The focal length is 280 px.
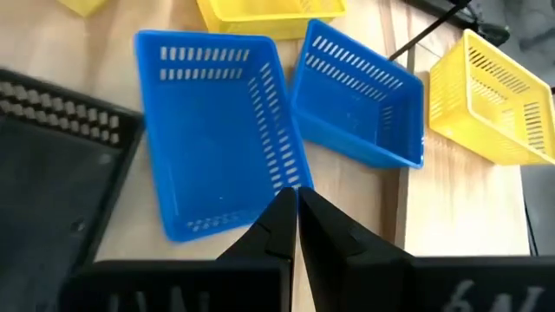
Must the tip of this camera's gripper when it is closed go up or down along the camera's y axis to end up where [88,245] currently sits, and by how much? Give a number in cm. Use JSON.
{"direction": "down", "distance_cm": 4.4}

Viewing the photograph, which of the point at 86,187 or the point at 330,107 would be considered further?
the point at 330,107

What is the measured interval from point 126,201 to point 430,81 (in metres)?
0.338

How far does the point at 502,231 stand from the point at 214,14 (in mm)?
376

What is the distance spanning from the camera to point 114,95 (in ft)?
0.747

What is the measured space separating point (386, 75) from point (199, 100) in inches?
7.91

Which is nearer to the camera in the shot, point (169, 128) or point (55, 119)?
point (55, 119)

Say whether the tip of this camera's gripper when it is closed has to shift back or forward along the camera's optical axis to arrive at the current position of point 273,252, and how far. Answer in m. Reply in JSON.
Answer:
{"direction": "back", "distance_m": 0.048}

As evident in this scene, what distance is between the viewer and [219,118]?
260mm

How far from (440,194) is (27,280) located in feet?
1.142

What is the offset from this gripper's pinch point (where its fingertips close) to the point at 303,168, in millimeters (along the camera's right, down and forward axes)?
(11, -8, 113)

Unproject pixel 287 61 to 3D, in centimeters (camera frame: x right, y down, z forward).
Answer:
(1.4, -10.1, 31.1)

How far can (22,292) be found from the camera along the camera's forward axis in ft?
0.571

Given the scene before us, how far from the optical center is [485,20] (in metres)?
0.464

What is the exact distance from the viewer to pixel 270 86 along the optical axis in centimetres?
24.4

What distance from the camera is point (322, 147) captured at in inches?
11.78

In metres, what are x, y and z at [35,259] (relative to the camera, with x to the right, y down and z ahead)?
(-0.153, 0.067, 0.181)

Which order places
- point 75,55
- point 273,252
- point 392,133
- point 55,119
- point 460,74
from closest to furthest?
point 273,252 → point 55,119 → point 75,55 → point 460,74 → point 392,133

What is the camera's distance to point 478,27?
0.456m

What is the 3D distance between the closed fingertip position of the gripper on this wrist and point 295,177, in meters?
0.124

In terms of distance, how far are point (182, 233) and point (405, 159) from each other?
8.36 inches

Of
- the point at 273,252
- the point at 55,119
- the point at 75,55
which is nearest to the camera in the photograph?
the point at 273,252

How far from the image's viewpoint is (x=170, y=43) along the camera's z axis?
0.209m

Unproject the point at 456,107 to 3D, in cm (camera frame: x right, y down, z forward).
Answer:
(17.7, -4.6, 27.5)

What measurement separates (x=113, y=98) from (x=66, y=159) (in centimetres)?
5.9

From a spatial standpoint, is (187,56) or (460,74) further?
(460,74)

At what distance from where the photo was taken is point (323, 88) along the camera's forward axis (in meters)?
0.320
